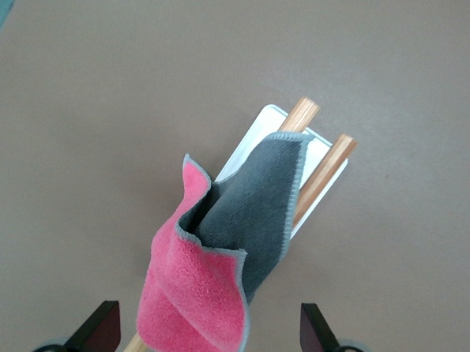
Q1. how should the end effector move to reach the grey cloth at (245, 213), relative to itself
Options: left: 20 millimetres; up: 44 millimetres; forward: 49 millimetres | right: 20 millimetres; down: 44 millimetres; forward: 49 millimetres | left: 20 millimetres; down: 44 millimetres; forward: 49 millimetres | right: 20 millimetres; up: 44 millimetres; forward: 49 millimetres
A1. right: 20 millimetres; up: 44 millimetres; forward: 49 millimetres

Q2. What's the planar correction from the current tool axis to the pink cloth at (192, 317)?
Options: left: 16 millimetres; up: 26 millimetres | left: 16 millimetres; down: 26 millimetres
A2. left: 16 millimetres; down: 26 millimetres

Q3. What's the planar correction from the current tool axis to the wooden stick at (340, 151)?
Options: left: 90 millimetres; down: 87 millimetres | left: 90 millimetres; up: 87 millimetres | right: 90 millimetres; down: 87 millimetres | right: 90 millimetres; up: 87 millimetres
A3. right: 90 millimetres; up: 87 millimetres

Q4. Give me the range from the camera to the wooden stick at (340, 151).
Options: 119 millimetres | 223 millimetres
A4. 223 millimetres

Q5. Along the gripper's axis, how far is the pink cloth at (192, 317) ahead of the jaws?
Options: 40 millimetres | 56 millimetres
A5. 40 millimetres

